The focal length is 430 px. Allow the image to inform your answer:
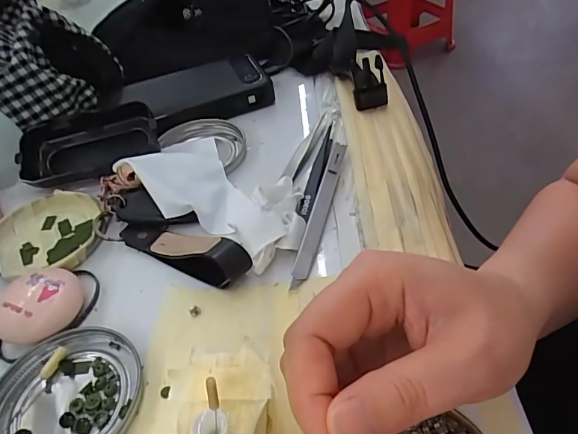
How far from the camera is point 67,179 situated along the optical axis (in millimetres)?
361

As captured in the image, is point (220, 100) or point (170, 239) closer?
point (170, 239)

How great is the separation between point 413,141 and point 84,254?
10.54 inches

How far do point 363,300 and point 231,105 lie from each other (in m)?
0.294

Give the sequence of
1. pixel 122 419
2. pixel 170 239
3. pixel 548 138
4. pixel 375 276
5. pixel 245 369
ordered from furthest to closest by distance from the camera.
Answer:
pixel 548 138, pixel 170 239, pixel 122 419, pixel 245 369, pixel 375 276

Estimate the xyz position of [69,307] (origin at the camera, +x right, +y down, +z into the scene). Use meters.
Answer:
(-0.130, 0.054, 0.266)

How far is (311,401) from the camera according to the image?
13.7 cm

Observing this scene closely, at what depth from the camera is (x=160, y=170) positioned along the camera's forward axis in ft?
1.078

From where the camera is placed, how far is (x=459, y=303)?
0.519 ft

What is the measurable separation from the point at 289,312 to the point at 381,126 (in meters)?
0.193

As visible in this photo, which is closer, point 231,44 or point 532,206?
point 532,206

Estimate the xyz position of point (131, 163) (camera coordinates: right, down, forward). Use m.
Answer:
(-0.116, -0.040, 0.329)

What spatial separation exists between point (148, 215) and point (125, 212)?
0.017m

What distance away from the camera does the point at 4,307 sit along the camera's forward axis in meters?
0.260

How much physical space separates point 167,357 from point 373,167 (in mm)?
196

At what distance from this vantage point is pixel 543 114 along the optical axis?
179.2 centimetres

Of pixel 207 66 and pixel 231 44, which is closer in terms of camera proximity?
pixel 207 66

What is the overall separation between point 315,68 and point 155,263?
275 mm

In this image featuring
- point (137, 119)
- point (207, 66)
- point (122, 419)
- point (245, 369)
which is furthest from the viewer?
point (207, 66)

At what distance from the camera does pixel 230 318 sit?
0.264 metres

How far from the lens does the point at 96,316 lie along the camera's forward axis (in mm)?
278

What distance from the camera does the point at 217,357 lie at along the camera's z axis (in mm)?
211

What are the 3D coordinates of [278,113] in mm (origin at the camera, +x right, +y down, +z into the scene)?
(-10, -101, 422)
